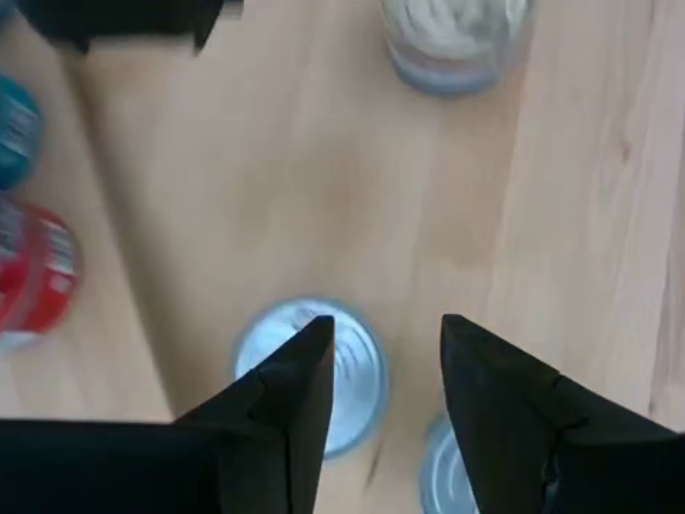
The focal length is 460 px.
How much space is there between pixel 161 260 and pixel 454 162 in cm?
19.8

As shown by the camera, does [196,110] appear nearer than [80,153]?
No

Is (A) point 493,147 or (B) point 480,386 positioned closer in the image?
(B) point 480,386

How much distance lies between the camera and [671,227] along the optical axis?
0.861 feet

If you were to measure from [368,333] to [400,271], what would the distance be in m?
0.051

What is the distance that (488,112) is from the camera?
290 mm

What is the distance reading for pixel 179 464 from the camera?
0.113 feet

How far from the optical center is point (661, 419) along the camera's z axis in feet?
0.806

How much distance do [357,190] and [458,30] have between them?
0.107 m

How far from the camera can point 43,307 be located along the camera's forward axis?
0.233 metres

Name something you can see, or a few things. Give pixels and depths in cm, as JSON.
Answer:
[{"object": "silvery tin", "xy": [357, 377], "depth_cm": 24.0}]

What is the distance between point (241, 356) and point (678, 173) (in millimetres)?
271

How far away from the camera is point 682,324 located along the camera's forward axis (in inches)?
9.94

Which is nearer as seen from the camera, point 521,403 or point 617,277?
point 521,403

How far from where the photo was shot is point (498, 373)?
0.076 metres

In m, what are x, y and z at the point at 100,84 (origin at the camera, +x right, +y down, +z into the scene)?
(-0.176, -0.125, 0.333)

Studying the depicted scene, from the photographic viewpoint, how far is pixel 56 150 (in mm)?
275

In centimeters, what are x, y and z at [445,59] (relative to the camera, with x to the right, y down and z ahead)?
(5.8, -11.0, 25.8)
